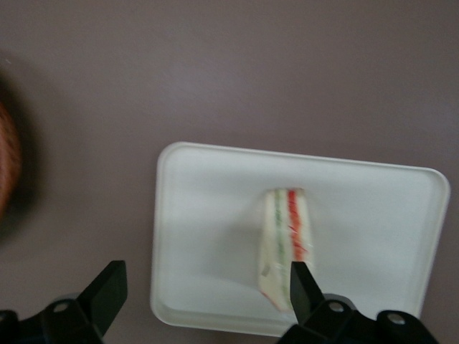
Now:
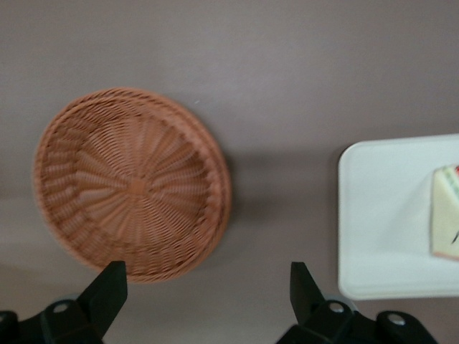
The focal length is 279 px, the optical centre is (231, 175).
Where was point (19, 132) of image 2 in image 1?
out of view
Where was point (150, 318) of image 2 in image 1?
out of view
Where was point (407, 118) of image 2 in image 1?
[240, 125]
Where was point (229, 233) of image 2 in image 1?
[35, 222]
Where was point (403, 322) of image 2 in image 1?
on the gripper
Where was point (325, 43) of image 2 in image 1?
[157, 23]
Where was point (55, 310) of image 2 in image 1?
on the gripper
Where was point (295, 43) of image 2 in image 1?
[124, 16]
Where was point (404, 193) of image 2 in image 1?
[232, 210]
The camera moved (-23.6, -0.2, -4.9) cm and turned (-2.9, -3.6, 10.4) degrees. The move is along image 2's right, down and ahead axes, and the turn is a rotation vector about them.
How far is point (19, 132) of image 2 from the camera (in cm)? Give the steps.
Match in image 1: out of view, so can't triangulate
Depth ≈ 44.7 cm
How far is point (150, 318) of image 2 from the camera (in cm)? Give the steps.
Match in image 1: out of view, so can't triangulate
Depth ≈ 51.4 cm
